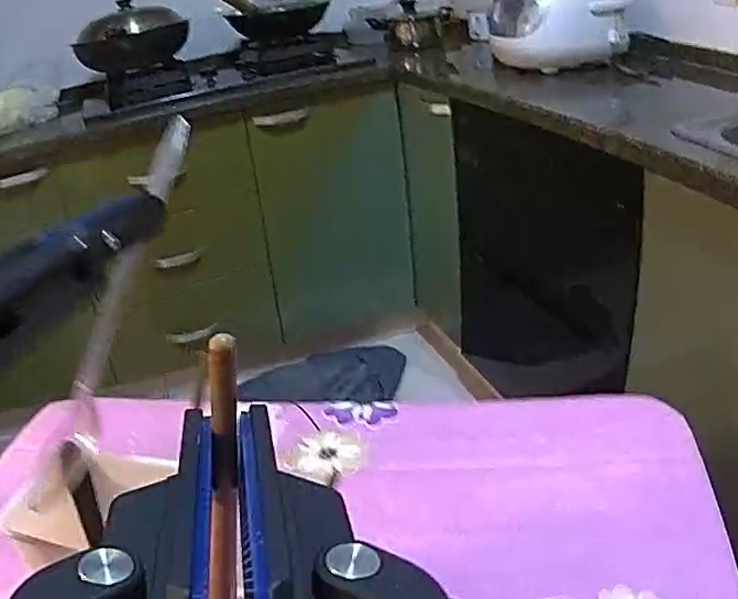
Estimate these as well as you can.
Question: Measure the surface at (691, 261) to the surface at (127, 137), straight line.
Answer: 122 centimetres.

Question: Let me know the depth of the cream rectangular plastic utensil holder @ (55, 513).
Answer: 28 centimetres.

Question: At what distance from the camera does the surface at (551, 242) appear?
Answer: 123 centimetres.

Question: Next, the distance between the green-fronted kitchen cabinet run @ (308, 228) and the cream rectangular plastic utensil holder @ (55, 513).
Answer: 149 centimetres.

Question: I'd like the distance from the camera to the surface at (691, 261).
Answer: 89 centimetres.

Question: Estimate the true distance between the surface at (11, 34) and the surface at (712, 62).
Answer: 190 centimetres.

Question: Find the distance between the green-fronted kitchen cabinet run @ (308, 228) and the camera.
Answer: 175 centimetres.

